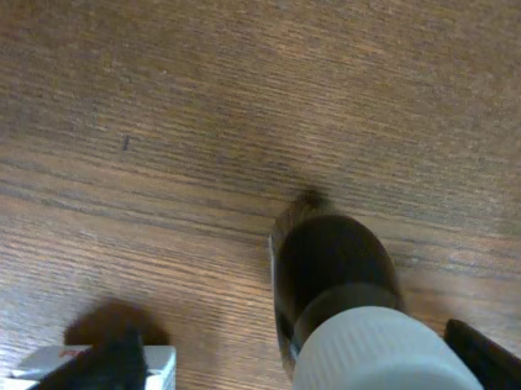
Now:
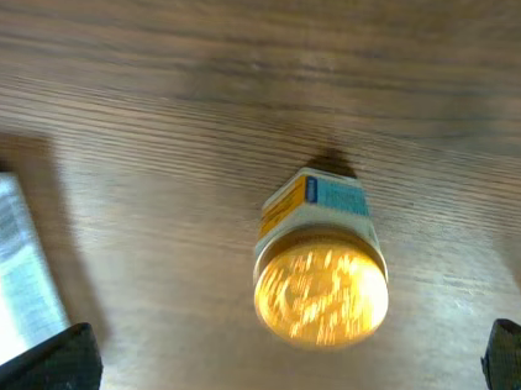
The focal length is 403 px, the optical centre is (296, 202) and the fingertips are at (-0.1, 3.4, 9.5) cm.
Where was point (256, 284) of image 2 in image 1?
out of view
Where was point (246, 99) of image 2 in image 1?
[405, 285]
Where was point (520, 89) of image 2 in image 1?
out of view
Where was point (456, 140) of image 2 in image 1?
out of view
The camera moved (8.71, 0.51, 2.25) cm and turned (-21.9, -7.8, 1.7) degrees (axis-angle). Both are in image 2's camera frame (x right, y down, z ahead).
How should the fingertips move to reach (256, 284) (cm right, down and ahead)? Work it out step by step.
Match in image 1: out of view, so can't triangulate
Depth by eye ≈ 11.8 cm
Right of the camera = (x - centre x) * depth / focal length = (256 - 296) * 11.8 / 403 = -1.2 cm
Down from the camera = (y - centre y) * depth / focal length = (284 - 202) * 11.8 / 403 = 2.4 cm
Offset = (right, down, depth) - fingertips = (-1.2, 2.4, 11.8) - (-0.1, 3.4, 9.5) = (-1.1, -1.0, 2.3) cm
Would the fingertips close on that exact spot? no
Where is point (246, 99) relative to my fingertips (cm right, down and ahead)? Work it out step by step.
Match in image 1: (405, 285)
Lens distortion: small
Corrected for the turn = (405, 285) rotated by (21.9, 7.8, -1.7) degrees = (467, 125)
Parallax in x = 467 - 246 = 221 px
Pixels from centre = 467 - 296 = 171 px
Depth = (focal length * move right - pixels from centre * move ahead) / parallax = (403 * 8.71 - 171 * 2.25) / 221 = (3510.13 - 384.75) / 221 = 3125.38 / 221 = 14.1 cm
Right of the camera = (x - centre x) * depth / focal length = (246 - 296) * 14.1 / 403 = -1.7 cm
Down from the camera = (y - centre y) * depth / focal length = (99 - 202) * 14.1 / 403 = -3.6 cm
Offset = (right, down, depth) - fingertips = (-1.7, -3.6, 14.1) - (-0.1, 3.4, 9.5) = (-1.6, -7.0, 4.6) cm
Would the fingertips close on that exact spot? no
